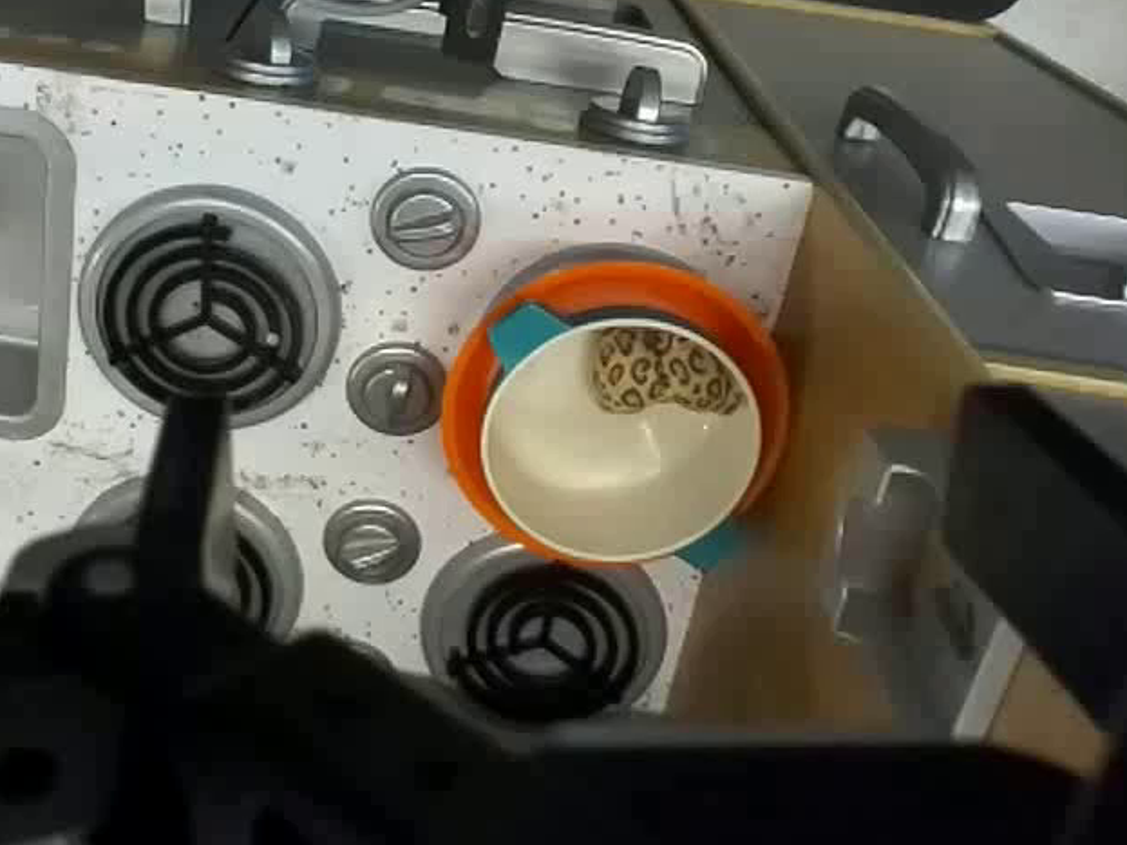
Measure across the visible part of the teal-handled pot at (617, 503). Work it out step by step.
Real size ≈ 12.7 cm
Edges: (483, 427), (759, 444)
Apparent size = √((759 - 483)² + (444 - 427)²) = 277 px
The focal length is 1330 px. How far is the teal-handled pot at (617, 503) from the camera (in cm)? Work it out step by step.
Depth = focal length · real size / apparent size = 1330 · 12.7 / 277 = 61.0 cm
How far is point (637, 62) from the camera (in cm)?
69.9
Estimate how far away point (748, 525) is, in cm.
65.3
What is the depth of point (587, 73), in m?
0.703
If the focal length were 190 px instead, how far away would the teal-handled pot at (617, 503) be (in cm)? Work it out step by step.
Depth = focal length · real size / apparent size = 190 · 12.7 / 277 = 8.7 cm
